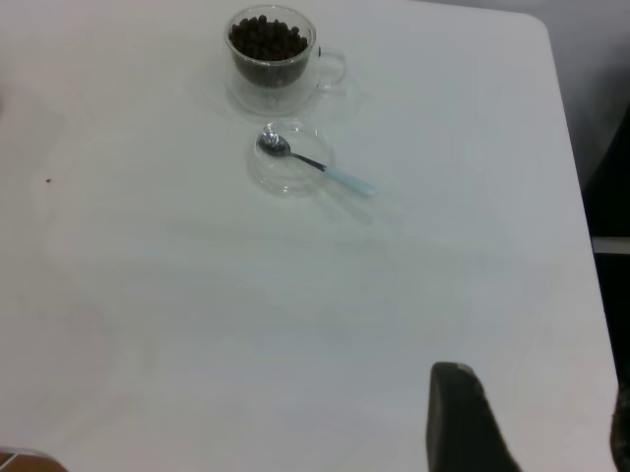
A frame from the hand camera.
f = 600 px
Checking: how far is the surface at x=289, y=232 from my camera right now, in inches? 21.5 in
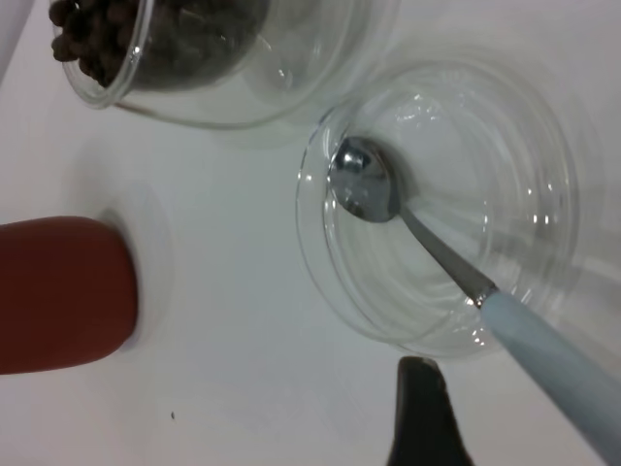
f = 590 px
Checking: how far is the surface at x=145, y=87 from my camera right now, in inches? 7.1 in
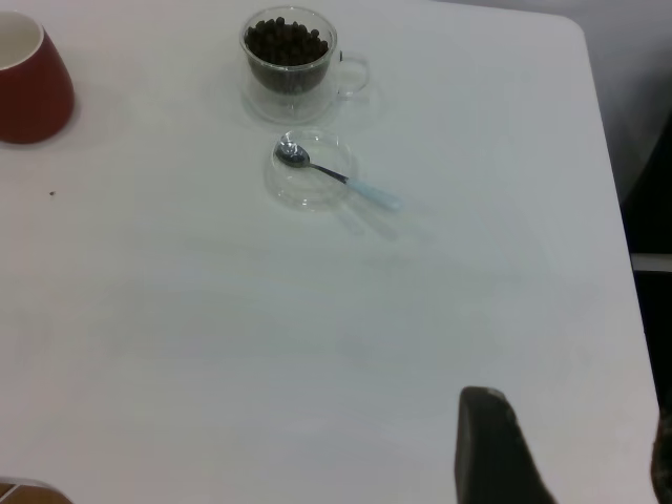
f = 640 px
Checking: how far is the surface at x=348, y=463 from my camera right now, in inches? 17.8 in
